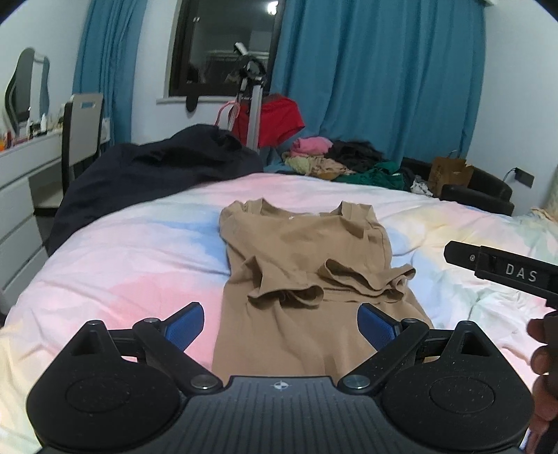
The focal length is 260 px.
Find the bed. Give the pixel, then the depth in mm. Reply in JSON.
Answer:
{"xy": [132, 265], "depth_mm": 323}

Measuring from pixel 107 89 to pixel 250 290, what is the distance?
1.84m

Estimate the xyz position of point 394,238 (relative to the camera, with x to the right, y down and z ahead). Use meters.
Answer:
(0.226, -0.009, 0.481)

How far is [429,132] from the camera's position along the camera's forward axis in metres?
1.59

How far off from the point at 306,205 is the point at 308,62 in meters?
1.25

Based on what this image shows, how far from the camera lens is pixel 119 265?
1.037ft

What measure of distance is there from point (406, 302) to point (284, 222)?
218 mm

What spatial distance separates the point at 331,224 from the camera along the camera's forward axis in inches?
15.55

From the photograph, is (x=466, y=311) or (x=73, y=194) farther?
(x=73, y=194)

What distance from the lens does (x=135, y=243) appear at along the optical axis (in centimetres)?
36.3

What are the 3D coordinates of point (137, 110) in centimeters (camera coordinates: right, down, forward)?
(-100.6, -93.0, 144.5)

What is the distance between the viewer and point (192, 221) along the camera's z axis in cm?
44.2

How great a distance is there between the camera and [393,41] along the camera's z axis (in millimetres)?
1228

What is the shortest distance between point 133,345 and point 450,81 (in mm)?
2243

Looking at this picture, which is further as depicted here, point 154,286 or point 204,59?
point 204,59

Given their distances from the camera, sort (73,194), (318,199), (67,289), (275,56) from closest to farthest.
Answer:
(67,289) → (73,194) → (318,199) → (275,56)

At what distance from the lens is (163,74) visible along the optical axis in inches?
53.49

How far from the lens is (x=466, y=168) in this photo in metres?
1.39
